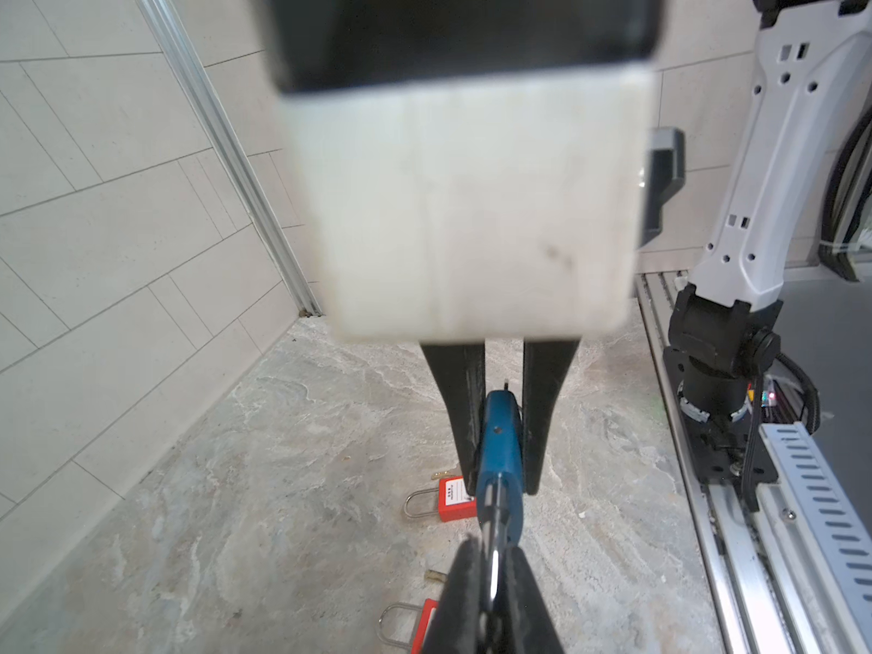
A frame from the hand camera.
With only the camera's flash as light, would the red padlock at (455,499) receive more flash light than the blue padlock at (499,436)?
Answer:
no
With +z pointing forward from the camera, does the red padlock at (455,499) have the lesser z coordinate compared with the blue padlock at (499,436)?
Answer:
no
